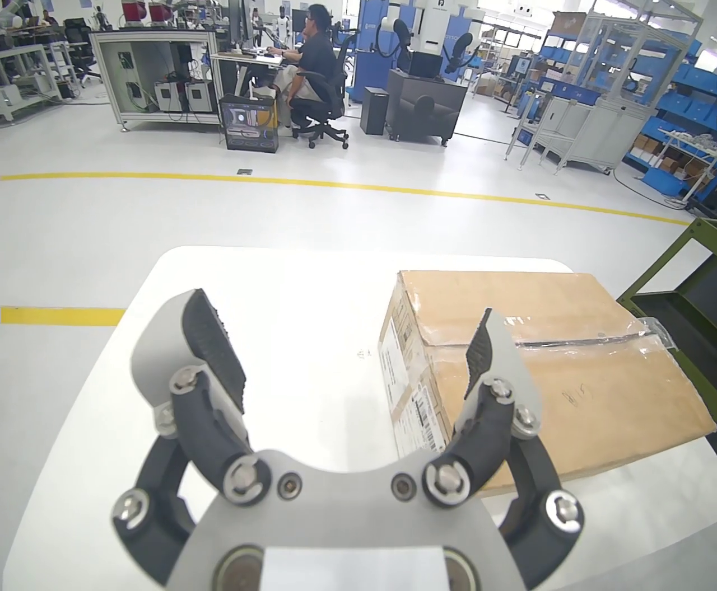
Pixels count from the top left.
Q: Say the depth of the surface at (416, 146). Roughly is fine.
A: 2.7 m
Q: Where along the depth axis is the surface at (419, 173), counting from the camera? Roughly is fine.
A: 2.3 m
Q: farther from camera: the surface at (158, 288) than the surface at (193, 94)? Return a boolean.
A: false
